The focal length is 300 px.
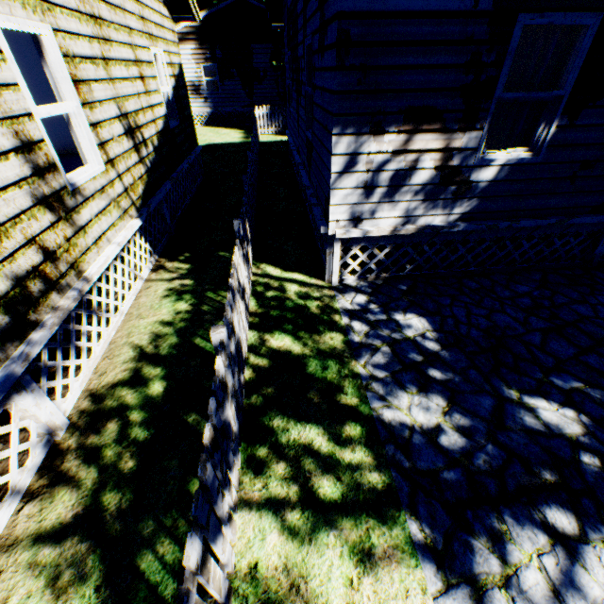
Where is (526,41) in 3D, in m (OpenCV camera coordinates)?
(2.85, -3.31, 3.84)

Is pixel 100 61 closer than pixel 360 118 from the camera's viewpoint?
No

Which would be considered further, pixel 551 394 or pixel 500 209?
pixel 500 209

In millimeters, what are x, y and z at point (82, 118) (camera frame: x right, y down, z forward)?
(-2952, -2469, 4062)

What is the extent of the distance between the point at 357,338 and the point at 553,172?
154 inches

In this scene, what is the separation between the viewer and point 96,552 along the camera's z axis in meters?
2.47

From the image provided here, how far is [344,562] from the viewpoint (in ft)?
7.86

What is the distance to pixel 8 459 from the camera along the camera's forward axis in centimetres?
309

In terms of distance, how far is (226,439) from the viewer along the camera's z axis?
2.41 metres

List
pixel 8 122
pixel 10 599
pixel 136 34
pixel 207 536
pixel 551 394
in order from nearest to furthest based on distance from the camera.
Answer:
pixel 207 536, pixel 10 599, pixel 8 122, pixel 551 394, pixel 136 34

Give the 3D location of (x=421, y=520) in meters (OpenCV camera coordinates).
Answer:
(1.03, 1.88, 2.60)

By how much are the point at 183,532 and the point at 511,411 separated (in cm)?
354

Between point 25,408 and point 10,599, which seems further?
point 25,408

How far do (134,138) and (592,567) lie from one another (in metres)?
8.04

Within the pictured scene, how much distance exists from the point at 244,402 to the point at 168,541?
1.39m

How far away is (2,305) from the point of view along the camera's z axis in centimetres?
268

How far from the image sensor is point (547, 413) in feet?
11.1

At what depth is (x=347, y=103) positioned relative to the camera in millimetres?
3785

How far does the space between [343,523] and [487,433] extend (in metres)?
1.79

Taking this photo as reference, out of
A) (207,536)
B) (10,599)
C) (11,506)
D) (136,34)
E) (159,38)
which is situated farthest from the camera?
(159,38)

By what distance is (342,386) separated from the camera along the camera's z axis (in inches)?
147

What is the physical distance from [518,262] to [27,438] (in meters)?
7.74

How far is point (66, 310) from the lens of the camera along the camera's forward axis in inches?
131
